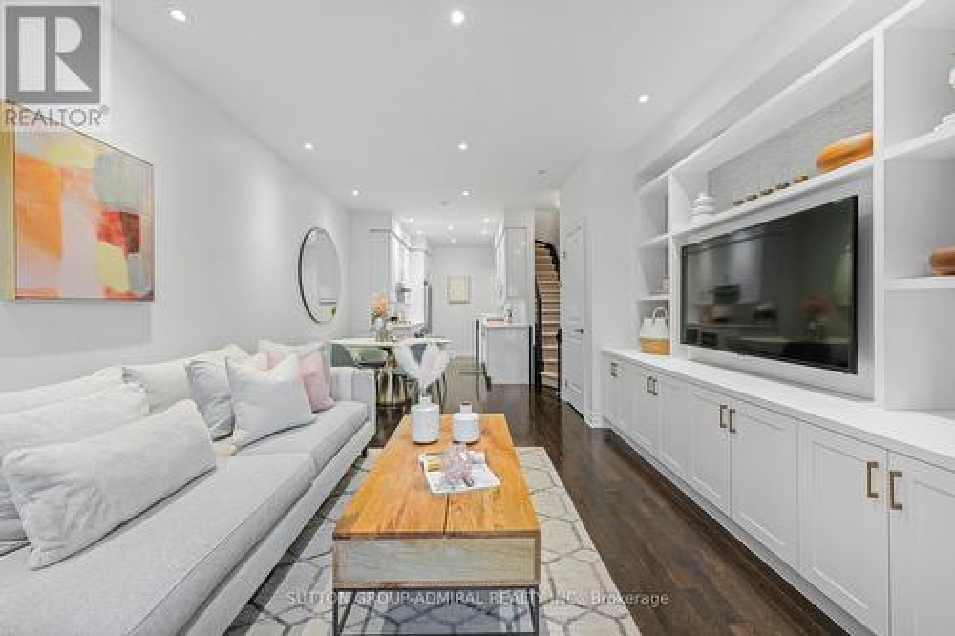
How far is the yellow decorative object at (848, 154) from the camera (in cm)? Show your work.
Edge pixels: (815, 163), (874, 141)
Physical span ≈ 28.6 cm
Apparent span = √((874 - 815)² + (163 - 141)²) = 63 px
Focal length ≈ 420 px
Depth = focal length × physical span / apparent span = 420 × 28.6 / 63 = 190.7 cm
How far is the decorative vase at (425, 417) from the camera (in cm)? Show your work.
Edge pixels: (424, 396), (427, 444)
Physical span ≈ 24.3 cm
Apparent span = √((427 - 424)² + (444 - 396)²) = 48 px
Depth = focal length × physical span / apparent span = 420 × 24.3 / 48 = 212.6 cm
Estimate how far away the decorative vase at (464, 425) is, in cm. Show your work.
Edge pixels: (466, 401), (466, 444)
Physical span ≈ 21.7 cm
Apparent span = 444 - 401 = 43 px
Depth = focal length × physical span / apparent span = 420 × 21.7 / 43 = 212.0 cm
